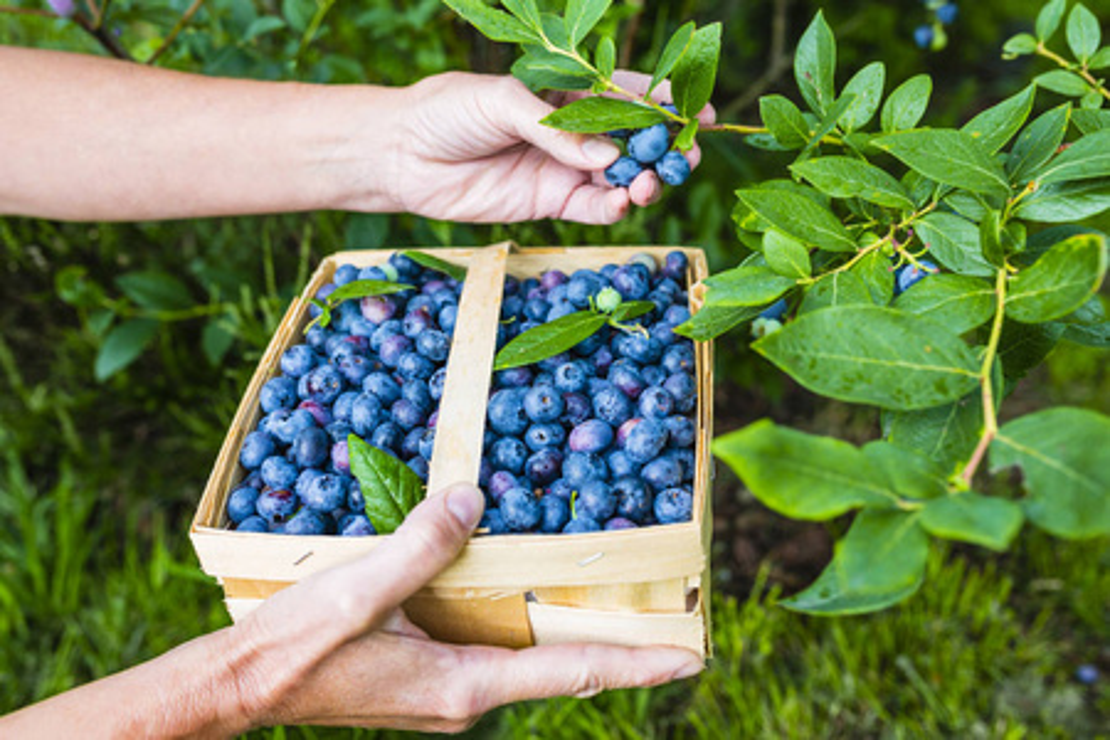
Determine whether the basket divider is wider than 4.6 cm. Answer yes or no.
Answer:
No
Estimate how far the wooden basket at pixel (492,563) lies from the basket divider at pixel (469,371) in the physical scene.
Answer:
Approximately 9.1 cm
How broad is the wooden basket?
Answer:
Approximately 21.5 cm
